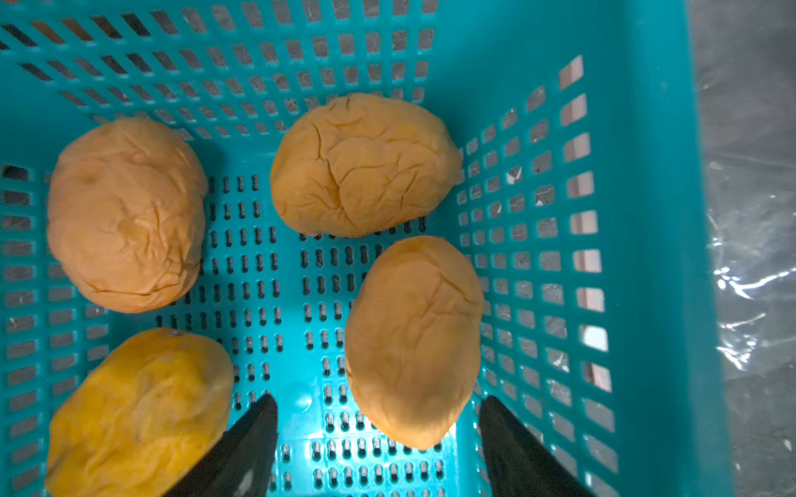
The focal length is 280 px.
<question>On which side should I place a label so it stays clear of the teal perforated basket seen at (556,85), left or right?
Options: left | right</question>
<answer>left</answer>
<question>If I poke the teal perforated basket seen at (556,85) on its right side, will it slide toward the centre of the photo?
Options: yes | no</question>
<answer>yes</answer>
